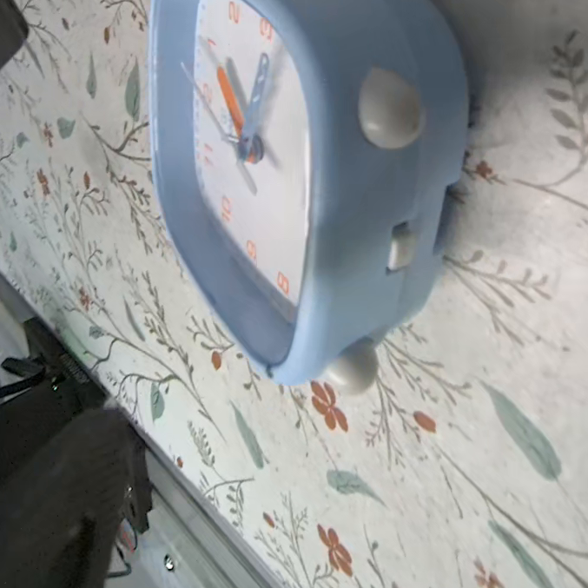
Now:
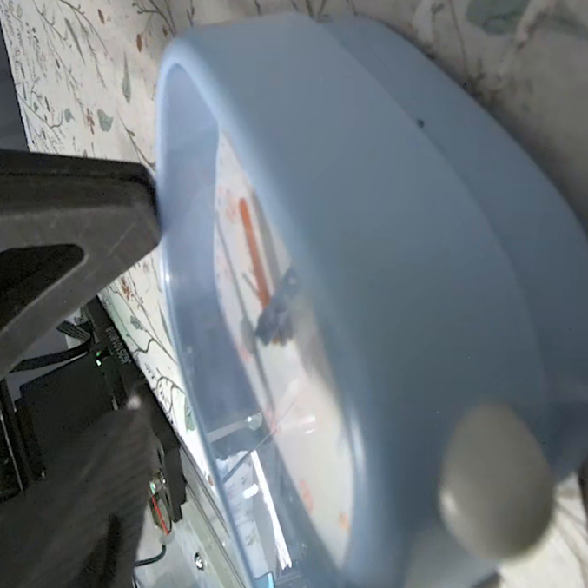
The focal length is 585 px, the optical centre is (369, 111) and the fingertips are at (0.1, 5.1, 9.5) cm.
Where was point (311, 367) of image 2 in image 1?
[277, 159]
